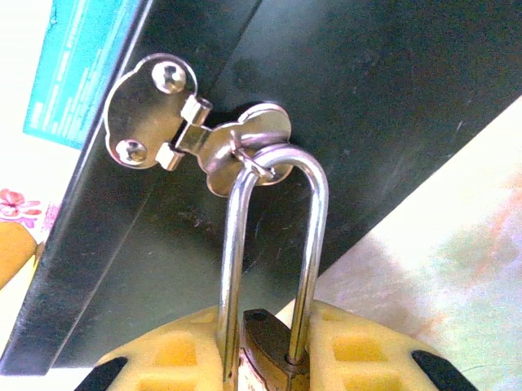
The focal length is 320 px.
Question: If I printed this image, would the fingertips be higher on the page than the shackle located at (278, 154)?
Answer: No.

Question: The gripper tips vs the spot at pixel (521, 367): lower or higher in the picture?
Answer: Higher.

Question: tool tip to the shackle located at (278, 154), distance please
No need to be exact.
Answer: Roughly 5 cm.

